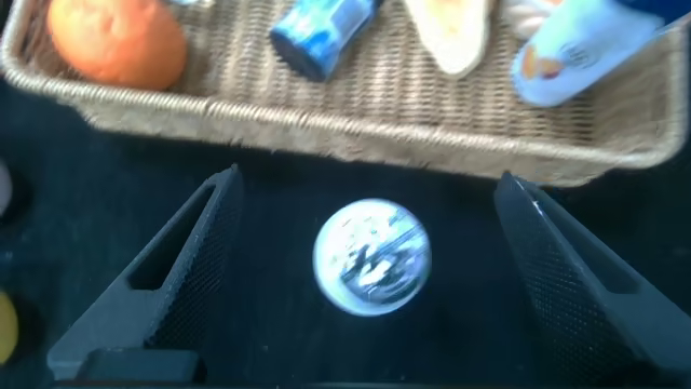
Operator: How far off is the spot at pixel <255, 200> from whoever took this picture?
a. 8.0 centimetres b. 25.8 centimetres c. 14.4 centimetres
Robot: b
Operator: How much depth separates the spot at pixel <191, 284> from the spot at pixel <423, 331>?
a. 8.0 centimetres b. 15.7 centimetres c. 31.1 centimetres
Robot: b
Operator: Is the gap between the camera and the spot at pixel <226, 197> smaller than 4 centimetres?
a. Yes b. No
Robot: b
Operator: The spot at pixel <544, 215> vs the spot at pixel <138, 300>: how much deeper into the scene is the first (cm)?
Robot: 2.4 centimetres.
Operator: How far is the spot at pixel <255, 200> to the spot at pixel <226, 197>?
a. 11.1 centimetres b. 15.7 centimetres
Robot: b
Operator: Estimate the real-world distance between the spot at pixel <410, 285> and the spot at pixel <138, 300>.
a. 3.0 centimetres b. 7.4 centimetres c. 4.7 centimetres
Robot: b
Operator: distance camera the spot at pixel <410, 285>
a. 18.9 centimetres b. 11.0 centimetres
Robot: b
